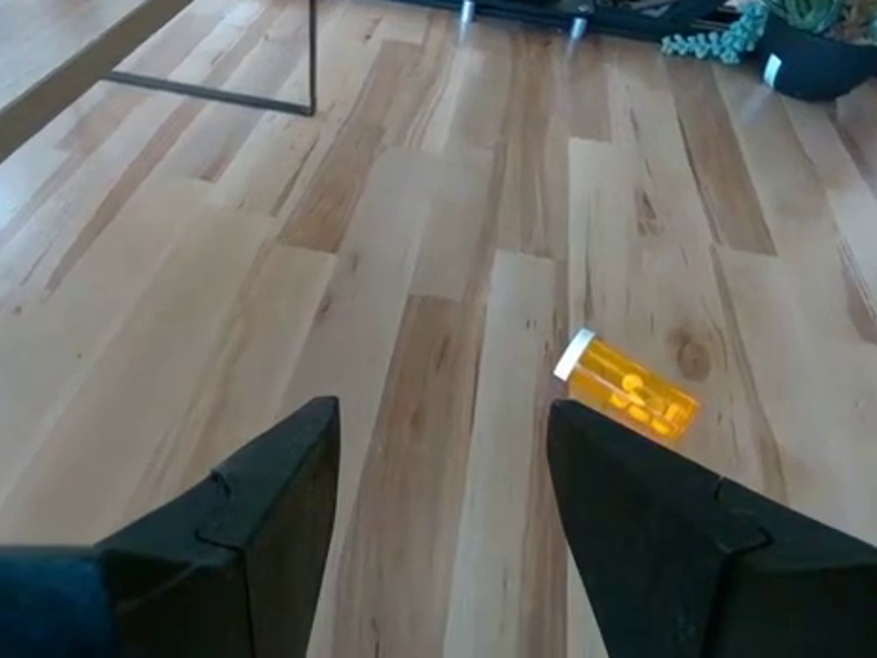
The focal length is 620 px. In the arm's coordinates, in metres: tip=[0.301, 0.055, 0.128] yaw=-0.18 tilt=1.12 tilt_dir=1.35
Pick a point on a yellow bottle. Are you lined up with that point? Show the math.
Yellow bottle: at (616, 385)
Spot straight below the gripper: below the image
Offset right in the image ≈ 0.102 m
Offset up in the image ≈ 0.118 m
Image right, in the arm's axes = (cos(yaw), sin(yaw)) = (cos(-0.18), sin(-0.18)) = (0.984, -0.179)
Image up, in the arm's axes = (-sin(yaw), cos(yaw)) = (0.179, 0.984)
Move = offset right × image right + offset up × image up = 0.102 × (0.984, -0.179) + 0.118 × (0.179, 0.984) = (0.121, 0.098) m
New position = tip + move = (0.301, 0.055) + (0.121, 0.098) = (0.422, 0.153) m
Distance to move = √(0.121² + 0.098²) = 0.156 m
Lined up (within 0.02 m)? 0.156 ≥ 0.02, so no
